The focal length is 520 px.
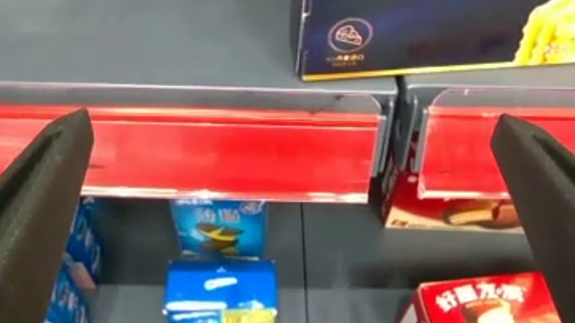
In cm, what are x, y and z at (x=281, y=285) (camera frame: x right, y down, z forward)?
(-0.8, 13.9, 58.8)

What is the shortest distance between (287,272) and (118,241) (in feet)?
0.653

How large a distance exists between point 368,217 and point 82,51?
0.471m

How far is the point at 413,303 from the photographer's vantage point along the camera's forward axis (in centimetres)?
49.8

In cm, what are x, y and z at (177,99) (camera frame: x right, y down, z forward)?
(-4.5, -2.6, 21.0)

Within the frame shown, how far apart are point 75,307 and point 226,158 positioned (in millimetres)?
371

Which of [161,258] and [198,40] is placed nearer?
[198,40]

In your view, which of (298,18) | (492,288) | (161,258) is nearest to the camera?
(298,18)

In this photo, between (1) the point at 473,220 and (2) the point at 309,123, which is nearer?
(2) the point at 309,123

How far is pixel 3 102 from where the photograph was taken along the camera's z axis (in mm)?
207

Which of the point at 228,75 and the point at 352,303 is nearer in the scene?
the point at 228,75

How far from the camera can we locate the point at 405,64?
217 mm

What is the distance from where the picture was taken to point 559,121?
0.217m

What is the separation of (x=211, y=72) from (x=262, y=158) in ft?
0.138

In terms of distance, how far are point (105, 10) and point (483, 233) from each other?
0.530m

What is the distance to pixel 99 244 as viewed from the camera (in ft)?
1.903

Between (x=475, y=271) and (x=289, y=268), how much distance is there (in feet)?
0.695

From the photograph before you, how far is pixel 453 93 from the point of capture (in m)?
0.214

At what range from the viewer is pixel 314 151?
0.219 meters

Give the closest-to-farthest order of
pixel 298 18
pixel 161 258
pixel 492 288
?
pixel 298 18 → pixel 492 288 → pixel 161 258

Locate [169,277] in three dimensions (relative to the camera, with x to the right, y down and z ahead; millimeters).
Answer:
(-103, 102, 452)

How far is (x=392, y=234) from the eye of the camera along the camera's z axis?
62.6 cm

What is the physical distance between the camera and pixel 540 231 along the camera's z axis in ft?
0.347
